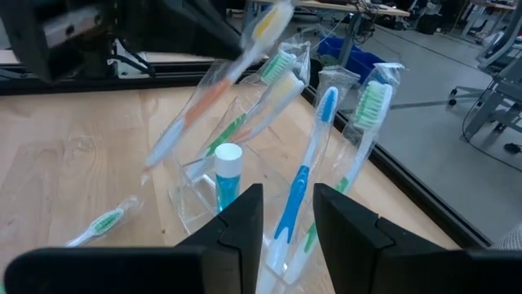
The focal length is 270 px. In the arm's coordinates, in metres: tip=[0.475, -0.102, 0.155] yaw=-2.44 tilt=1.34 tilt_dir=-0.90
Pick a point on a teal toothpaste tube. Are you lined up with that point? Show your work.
Teal toothpaste tube: at (227, 175)
Spot straight below the gripper: below the picture
Error right in the picture ≈ -0.031 m
Error up in the picture ≈ 0.084 m
Picture right, in the arm's axes = (cos(yaw), sin(yaw)) = (cos(-2.44), sin(-2.44)) = (-0.764, -0.645)
Picture up, in the arm's axes = (-sin(yaw), cos(yaw)) = (0.645, -0.764)
Move = error right × picture right + error up × picture up = -0.031 × (-0.764, -0.645) + 0.084 × (0.645, -0.764) = (0.078, -0.044) m
New position = tip + move = (0.475, -0.102) + (0.078, -0.044) = (0.553, -0.146) m
Distance to move = √(0.078² + (-0.044)²) = 0.090 m
Lined up (within 0.02 m)? 0.090 ≥ 0.02, so no
